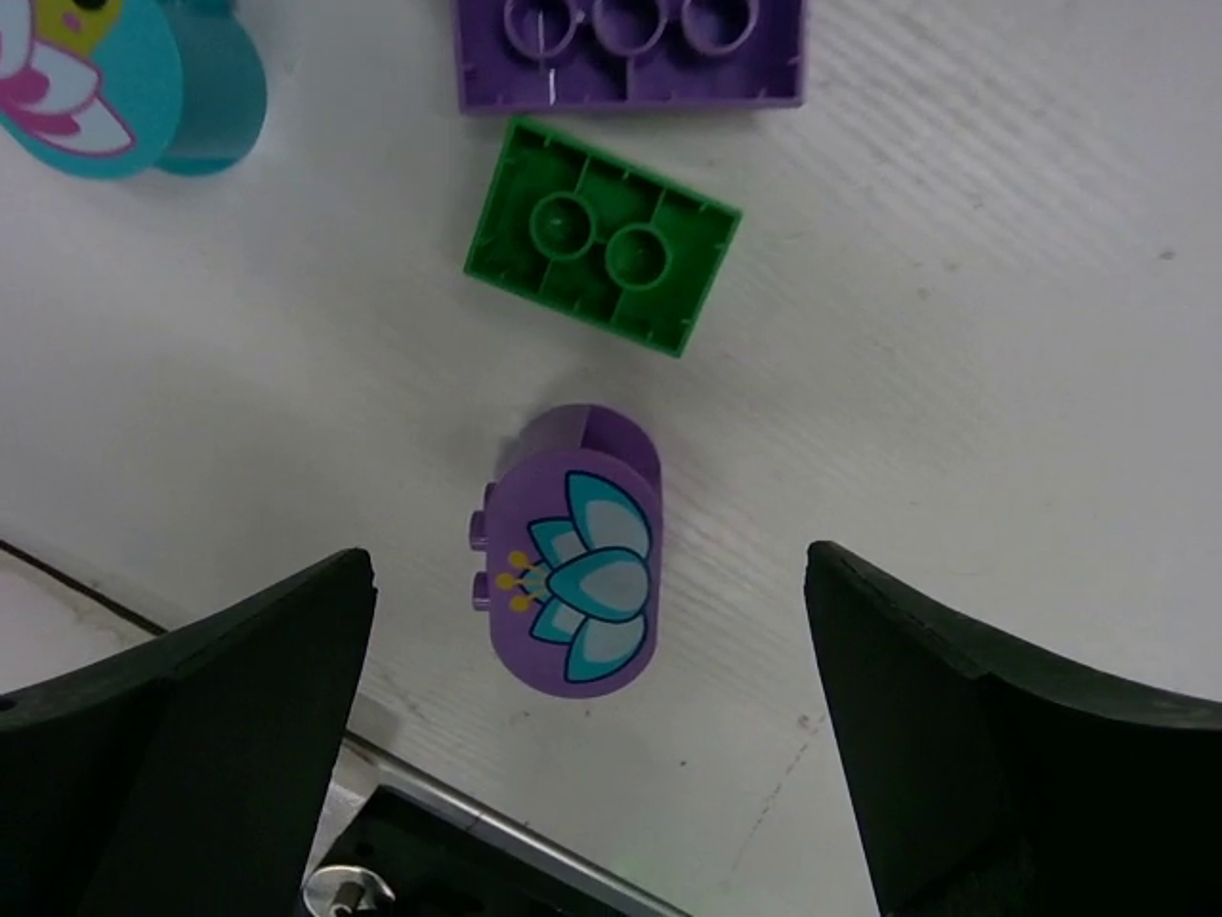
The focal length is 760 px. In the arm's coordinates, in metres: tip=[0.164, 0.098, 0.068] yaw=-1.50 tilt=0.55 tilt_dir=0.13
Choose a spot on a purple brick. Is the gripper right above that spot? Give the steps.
Purple brick: pixel (531, 56)
Going straight down, the gripper lands at: (592, 534)
Offset right in the image: about -0.009 m
Offset up in the image: about 0.092 m
Image right, in the arm's axes = (cos(yaw), sin(yaw)) = (cos(-1.50), sin(-1.50)) = (0.071, -0.997)
Image up, in the arm's axes = (-sin(yaw), cos(yaw)) = (0.997, 0.071)
Move = offset right * image right + offset up * image up = -0.009 * (0.071, -0.997) + 0.092 * (0.997, 0.071) = (0.091, 0.016) m
Goal = tip + move = (0.164, 0.098) + (0.091, 0.016) = (0.255, 0.114) m
Distance to move = sqrt(0.091^2 + 0.016^2) = 0.092 m
Lined up (within 0.02 m)? 0.092 >= 0.02, so no
